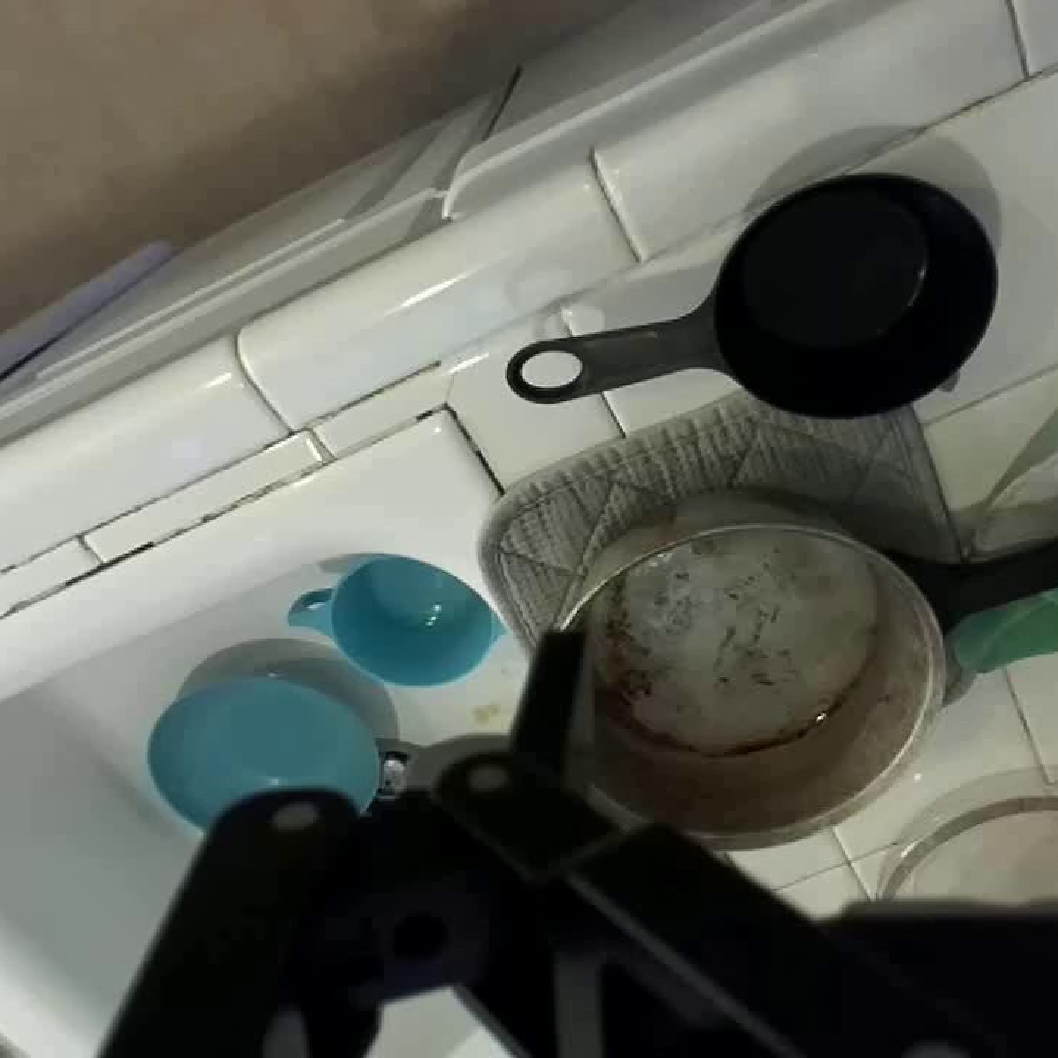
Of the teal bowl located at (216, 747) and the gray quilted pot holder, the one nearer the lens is the gray quilted pot holder.
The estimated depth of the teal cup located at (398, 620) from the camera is 65.3 centimetres.
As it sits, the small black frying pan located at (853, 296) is 4.5 centimetres tall.
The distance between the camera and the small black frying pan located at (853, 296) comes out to 42.4 centimetres.
